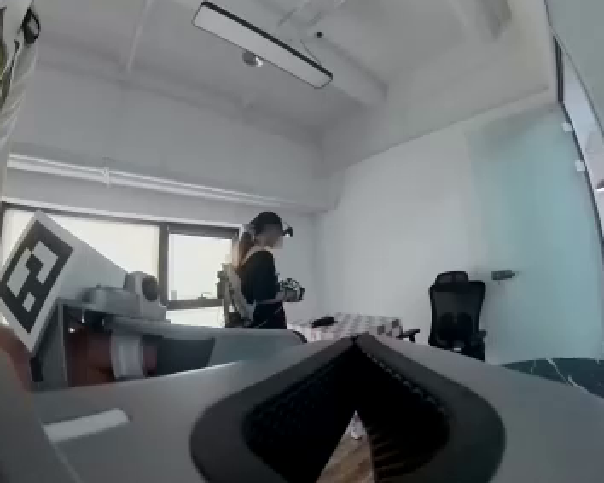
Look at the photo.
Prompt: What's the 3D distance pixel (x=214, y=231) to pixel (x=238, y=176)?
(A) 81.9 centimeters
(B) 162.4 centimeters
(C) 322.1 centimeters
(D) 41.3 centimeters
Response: (A)

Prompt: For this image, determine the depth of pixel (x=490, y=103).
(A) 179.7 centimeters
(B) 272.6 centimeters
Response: (A)

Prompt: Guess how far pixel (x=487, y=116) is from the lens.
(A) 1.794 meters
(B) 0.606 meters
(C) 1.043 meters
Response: (A)

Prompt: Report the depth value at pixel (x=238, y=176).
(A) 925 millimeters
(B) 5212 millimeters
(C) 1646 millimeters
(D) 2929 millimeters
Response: (D)

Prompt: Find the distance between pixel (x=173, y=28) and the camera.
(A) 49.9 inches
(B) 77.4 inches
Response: (B)

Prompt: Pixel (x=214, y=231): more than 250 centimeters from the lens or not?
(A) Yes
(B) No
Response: (A)

